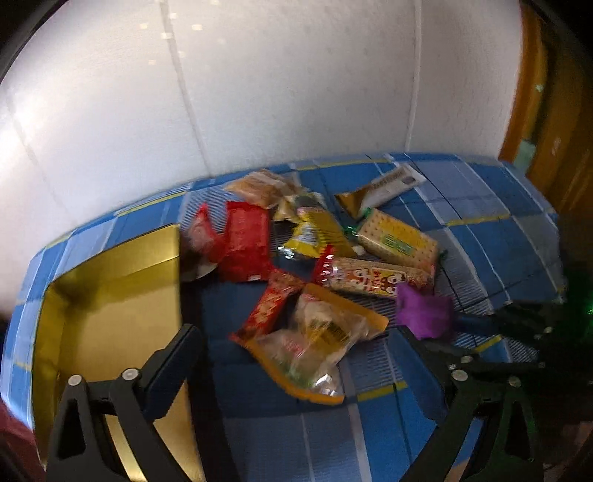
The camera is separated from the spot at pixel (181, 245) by 23.3 cm.
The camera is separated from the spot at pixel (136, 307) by 21.1 cm.
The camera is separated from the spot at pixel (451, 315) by 14.9 cm.
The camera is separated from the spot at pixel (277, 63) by 25.1 cm.
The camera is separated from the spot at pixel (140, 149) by 30.1 cm.
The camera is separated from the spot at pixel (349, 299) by 19.2 cm.
